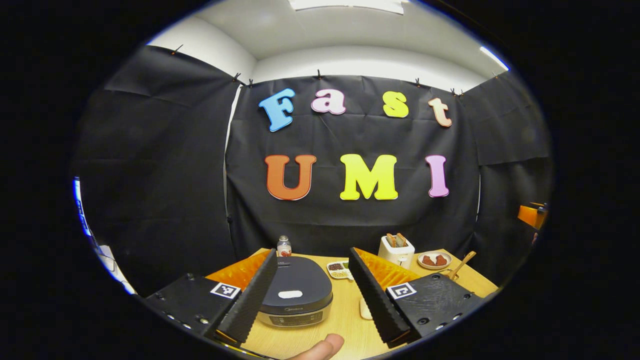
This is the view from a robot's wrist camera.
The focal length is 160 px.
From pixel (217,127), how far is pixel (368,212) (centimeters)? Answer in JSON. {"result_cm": 105.1}
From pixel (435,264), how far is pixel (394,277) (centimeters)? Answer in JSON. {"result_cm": 73.2}
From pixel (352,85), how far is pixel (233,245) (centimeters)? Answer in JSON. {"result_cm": 143.5}
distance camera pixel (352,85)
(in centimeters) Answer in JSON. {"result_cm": 83.7}
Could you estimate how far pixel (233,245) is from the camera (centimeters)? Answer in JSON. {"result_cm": 89.3}
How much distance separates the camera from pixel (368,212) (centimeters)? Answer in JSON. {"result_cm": 78.1}
